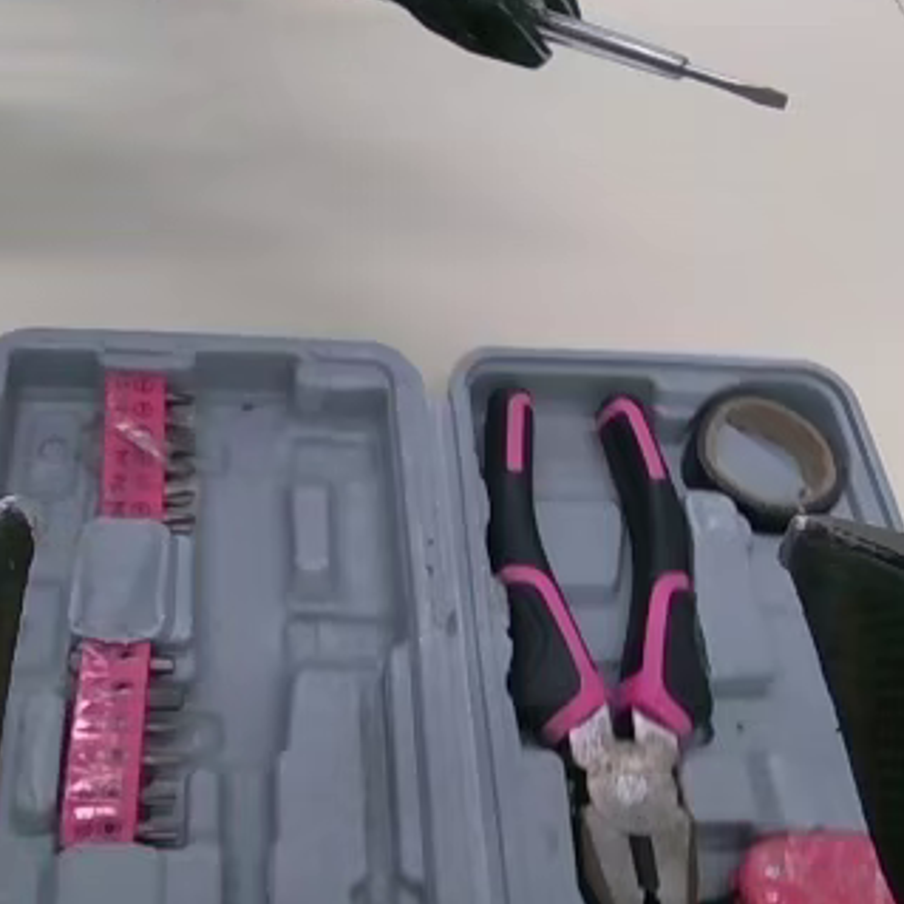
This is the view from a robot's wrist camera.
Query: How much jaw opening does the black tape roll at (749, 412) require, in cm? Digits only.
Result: 4.2
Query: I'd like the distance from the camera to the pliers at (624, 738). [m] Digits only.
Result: 0.260
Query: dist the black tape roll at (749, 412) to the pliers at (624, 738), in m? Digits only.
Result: 0.108
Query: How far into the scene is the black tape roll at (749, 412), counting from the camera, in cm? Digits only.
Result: 31.4
